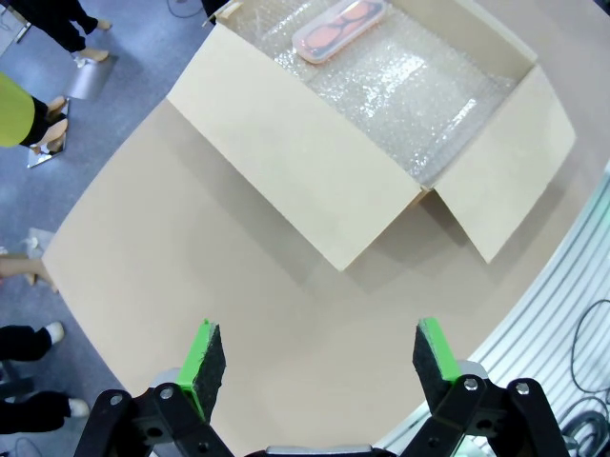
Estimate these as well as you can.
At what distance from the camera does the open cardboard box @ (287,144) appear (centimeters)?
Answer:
38.2
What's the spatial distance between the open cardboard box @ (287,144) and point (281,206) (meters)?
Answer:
0.071
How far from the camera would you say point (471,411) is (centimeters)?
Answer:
7.7
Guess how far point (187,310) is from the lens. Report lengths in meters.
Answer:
0.459
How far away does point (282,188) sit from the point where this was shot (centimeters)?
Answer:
39.0
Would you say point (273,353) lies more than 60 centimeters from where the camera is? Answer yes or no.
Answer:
no
